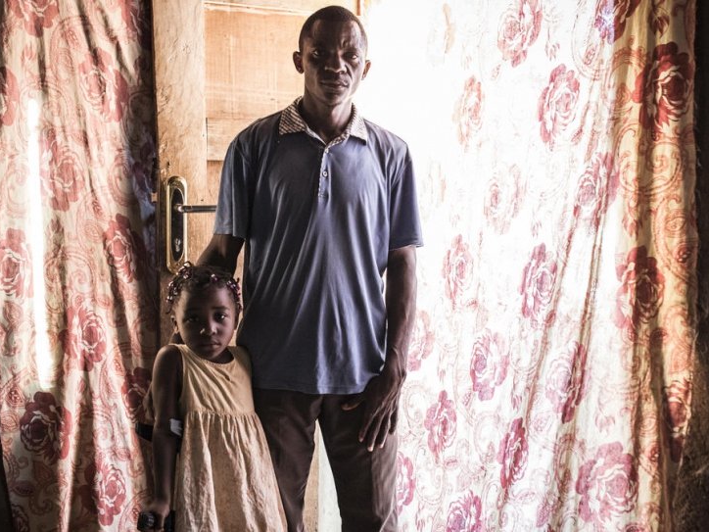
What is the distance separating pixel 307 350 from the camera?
1628mm

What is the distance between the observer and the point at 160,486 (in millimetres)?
1466

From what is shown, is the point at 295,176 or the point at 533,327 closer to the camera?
the point at 295,176

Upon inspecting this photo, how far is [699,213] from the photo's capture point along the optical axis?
72.3 inches

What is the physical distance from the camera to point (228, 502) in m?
1.50

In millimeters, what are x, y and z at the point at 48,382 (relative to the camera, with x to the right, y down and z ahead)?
(-873, 333, 2103)

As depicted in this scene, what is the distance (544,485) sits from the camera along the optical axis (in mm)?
2110

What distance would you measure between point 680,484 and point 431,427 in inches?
28.5

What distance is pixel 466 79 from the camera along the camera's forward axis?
218cm

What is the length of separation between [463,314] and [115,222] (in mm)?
1069

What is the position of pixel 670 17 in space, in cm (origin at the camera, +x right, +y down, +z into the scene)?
(76, -60, 181)

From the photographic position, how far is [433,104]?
89.7 inches

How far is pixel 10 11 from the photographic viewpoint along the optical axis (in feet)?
6.58

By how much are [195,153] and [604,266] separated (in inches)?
47.8

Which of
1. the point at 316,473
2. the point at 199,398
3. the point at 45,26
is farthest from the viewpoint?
the point at 316,473

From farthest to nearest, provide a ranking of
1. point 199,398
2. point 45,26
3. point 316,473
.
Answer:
point 316,473 → point 45,26 → point 199,398

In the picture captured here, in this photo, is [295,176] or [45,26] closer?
[295,176]

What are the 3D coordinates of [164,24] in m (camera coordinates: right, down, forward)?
(-0.56, -0.71, 2.17)

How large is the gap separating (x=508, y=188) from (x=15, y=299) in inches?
56.1

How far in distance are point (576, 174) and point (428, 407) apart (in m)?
0.83

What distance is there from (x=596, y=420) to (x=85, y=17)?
181cm

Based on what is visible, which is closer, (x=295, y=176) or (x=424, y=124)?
(x=295, y=176)

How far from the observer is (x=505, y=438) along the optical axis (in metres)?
2.16
